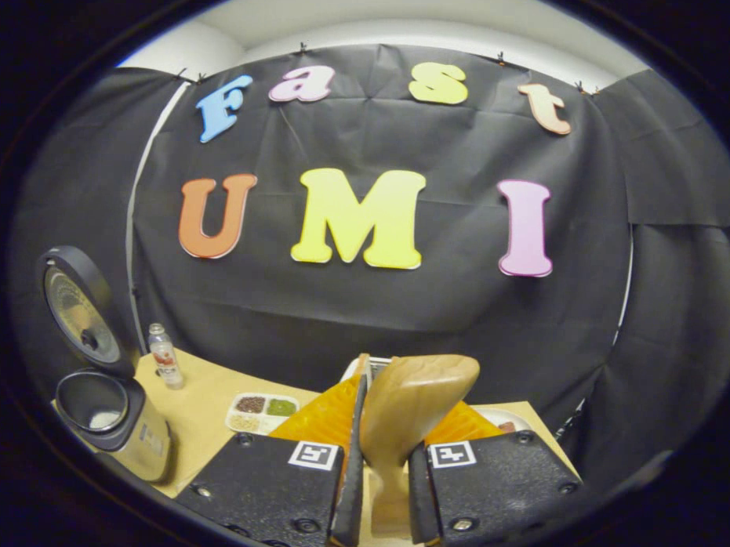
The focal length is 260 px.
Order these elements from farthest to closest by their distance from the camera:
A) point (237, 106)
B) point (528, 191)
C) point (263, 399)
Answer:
point (237, 106)
point (528, 191)
point (263, 399)

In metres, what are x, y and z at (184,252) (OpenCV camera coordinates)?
(-0.608, -0.082, 0.690)

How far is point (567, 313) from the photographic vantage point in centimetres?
56.2

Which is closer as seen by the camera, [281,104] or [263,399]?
[263,399]

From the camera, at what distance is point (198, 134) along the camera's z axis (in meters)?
0.661

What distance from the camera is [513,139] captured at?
22.74 inches

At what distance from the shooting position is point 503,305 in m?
0.600

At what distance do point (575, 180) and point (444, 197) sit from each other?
46.5cm

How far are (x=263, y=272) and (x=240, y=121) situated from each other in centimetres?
63.8

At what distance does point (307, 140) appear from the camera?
67.2 cm

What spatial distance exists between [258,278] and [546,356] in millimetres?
901

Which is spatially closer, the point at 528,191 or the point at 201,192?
the point at 528,191

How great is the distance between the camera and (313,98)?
64.8 cm

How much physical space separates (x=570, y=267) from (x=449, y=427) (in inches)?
29.27

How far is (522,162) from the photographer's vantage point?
579 mm

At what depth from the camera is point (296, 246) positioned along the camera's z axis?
68.4 centimetres

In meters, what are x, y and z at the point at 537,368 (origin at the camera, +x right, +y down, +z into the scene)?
(0.520, 0.329, 0.586)

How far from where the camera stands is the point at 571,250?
55.5cm

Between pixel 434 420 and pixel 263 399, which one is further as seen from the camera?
pixel 263 399

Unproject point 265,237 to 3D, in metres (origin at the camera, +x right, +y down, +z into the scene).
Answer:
(-0.289, -0.117, 0.687)

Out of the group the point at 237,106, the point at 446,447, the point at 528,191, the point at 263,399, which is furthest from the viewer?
the point at 237,106

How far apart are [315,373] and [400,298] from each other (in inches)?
13.81

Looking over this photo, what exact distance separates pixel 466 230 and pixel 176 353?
39.39 inches
